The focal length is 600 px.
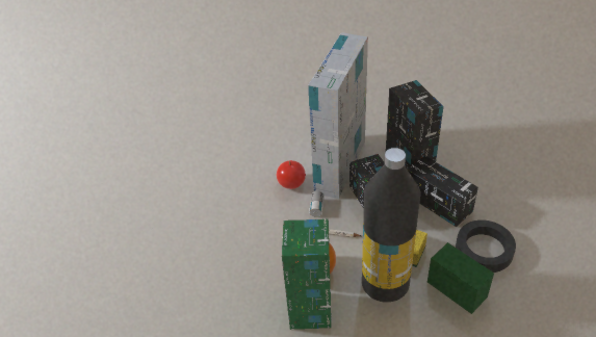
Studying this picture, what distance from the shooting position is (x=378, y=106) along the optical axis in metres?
1.46

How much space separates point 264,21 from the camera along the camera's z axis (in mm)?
1788

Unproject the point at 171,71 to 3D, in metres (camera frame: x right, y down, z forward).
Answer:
(-0.333, -0.257, 1.615)

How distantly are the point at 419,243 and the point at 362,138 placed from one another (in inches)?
12.97

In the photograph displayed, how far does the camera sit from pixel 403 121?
1.20 m

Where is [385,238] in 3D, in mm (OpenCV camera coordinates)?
(137, 111, 933)

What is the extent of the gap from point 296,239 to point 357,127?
1.378 feet

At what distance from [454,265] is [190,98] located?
81.6 cm

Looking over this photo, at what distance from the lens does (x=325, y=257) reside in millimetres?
888

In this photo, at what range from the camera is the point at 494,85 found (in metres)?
1.50

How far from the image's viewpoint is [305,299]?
96.0cm

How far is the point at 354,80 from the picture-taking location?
1146 mm

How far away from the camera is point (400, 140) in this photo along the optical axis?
48.73 inches

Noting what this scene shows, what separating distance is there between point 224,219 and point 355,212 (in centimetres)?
26.3

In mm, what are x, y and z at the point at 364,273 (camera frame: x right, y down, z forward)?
(116, 182, 1035)

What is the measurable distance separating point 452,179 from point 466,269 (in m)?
0.22

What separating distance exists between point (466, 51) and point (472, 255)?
29.25 inches

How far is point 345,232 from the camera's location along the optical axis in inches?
45.64

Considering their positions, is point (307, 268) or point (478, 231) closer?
point (307, 268)
